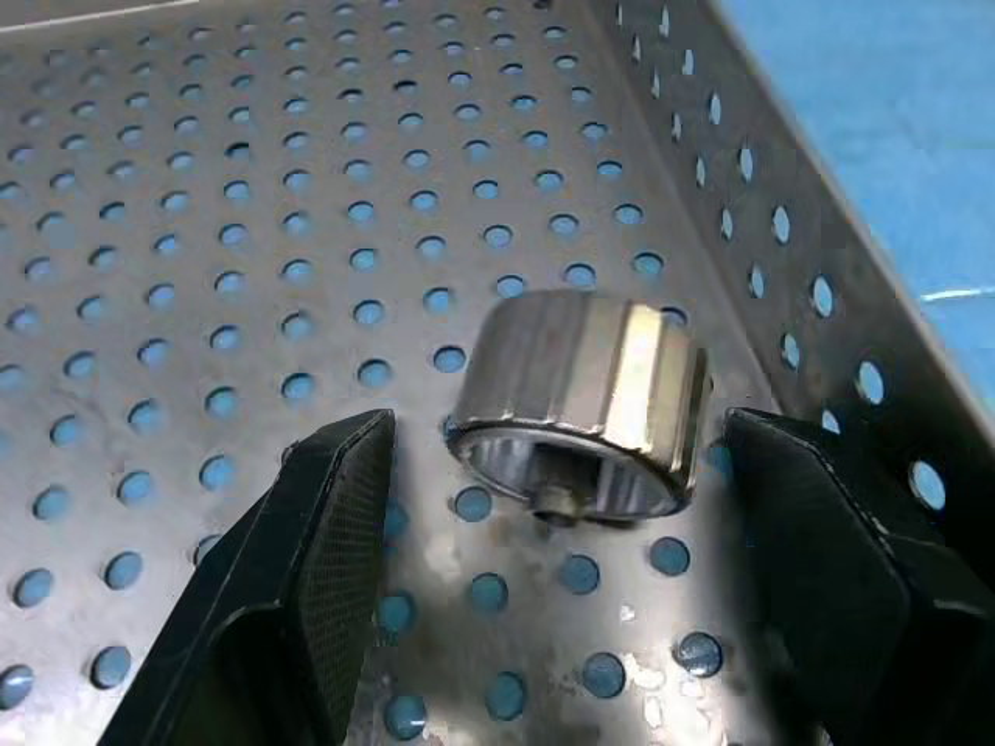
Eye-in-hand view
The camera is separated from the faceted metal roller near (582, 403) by 0.078 m.
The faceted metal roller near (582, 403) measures 0.032 m across.
